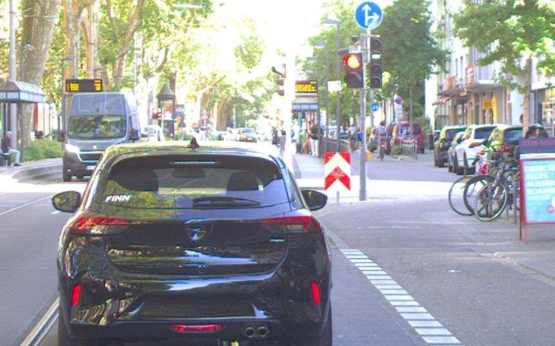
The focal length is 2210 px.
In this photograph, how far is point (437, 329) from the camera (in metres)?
17.2

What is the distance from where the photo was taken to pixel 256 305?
1278 centimetres

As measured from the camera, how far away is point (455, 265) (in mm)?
25150

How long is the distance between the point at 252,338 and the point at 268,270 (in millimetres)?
398

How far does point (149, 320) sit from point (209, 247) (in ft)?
2.00

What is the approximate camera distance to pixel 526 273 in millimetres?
23885

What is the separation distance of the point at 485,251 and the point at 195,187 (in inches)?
582

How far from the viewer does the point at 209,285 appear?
12.8 metres

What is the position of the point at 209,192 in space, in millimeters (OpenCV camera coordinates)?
(-405, 115, 13168)

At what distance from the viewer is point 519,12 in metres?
60.9

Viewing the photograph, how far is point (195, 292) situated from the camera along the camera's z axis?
12.8 m

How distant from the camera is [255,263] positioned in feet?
42.4

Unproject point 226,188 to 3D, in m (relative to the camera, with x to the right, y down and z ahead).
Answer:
(-0.30, 0.09, 13.16)

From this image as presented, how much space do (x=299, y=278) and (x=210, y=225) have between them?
1.99ft

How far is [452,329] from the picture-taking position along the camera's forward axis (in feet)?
56.4

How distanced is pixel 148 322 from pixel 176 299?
0.67 ft

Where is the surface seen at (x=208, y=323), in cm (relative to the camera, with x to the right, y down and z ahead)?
(-39, 86, 1273)

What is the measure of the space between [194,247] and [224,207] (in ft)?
0.95
